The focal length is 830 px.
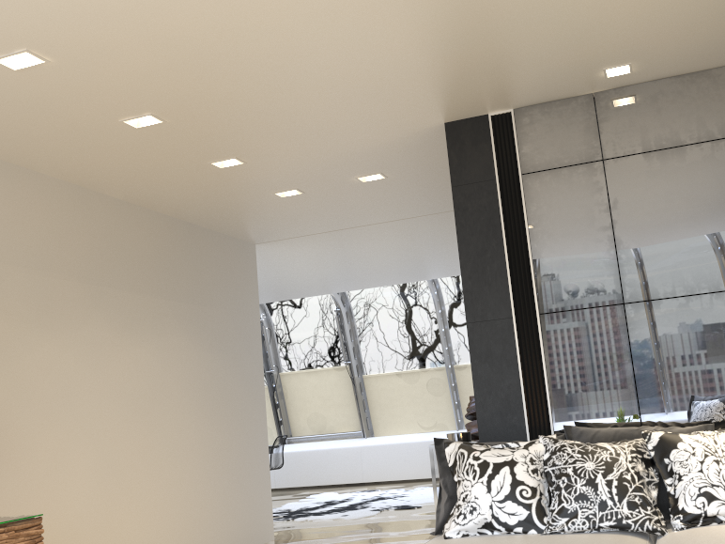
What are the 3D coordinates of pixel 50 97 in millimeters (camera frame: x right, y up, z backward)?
(-1663, 931, -4465)

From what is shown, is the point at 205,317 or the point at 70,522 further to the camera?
the point at 205,317

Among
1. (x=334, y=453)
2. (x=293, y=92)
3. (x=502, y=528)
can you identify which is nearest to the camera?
(x=502, y=528)

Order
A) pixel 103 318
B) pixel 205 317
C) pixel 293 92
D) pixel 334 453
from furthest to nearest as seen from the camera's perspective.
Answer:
pixel 334 453 → pixel 205 317 → pixel 103 318 → pixel 293 92

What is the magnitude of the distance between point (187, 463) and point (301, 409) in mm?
7281

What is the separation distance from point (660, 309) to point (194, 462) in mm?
4042

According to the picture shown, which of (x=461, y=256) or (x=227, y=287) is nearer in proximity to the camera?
(x=461, y=256)

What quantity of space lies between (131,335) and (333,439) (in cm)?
794

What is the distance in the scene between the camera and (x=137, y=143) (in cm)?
528

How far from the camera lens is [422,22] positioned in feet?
13.0

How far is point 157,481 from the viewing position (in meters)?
6.44

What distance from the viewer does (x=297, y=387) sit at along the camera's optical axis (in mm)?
14052

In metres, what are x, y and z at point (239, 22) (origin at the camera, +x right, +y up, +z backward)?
(-0.56, 1.14, -3.80)

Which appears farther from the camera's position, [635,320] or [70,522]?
[70,522]

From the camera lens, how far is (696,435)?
4037mm

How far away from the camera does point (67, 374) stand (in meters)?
5.67

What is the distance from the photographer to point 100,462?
5862mm

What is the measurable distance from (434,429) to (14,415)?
9005mm

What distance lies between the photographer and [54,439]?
5481 mm

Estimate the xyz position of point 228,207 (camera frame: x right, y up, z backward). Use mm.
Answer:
(-1120, 544, -6999)

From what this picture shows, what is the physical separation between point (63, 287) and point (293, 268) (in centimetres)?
446

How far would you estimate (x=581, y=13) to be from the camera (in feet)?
13.1

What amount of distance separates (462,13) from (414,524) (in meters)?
5.65
